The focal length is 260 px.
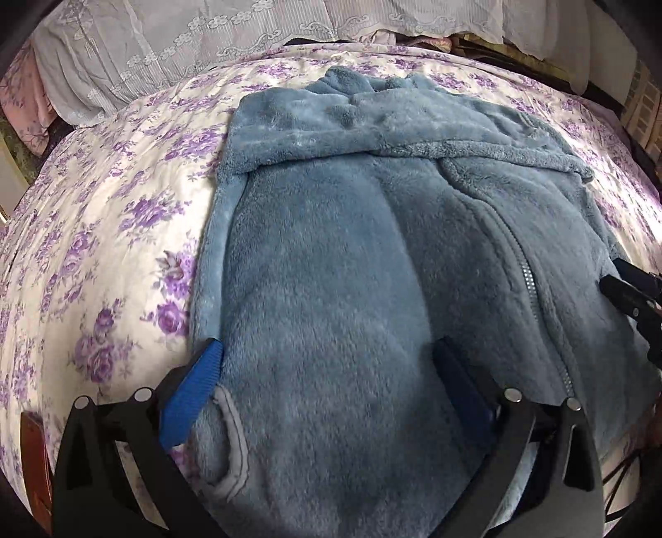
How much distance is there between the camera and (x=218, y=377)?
0.308 ft

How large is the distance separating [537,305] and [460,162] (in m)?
0.121

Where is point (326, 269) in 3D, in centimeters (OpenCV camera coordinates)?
(-0.1, -0.1, 11.9)

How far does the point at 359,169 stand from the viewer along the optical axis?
0.161 m

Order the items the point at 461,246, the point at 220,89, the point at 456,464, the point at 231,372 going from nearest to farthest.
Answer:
the point at 456,464, the point at 231,372, the point at 461,246, the point at 220,89

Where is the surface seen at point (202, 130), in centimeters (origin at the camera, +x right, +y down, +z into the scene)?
(-13.4, -15.2, 21.9)

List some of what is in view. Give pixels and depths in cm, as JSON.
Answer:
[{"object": "blue fleece garment", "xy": [352, 257], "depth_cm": 12.2}]

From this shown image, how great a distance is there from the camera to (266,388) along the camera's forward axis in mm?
89

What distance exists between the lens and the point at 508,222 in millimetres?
120

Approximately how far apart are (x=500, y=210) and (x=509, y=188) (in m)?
0.036

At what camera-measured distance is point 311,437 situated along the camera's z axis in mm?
78

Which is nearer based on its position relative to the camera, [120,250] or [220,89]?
[120,250]

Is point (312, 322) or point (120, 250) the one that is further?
point (120, 250)

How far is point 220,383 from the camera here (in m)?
0.094

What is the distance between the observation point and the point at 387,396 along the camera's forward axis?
0.278ft

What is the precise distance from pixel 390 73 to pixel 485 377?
18.30 inches

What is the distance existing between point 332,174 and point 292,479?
0.538 ft

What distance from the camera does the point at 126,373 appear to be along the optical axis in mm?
91
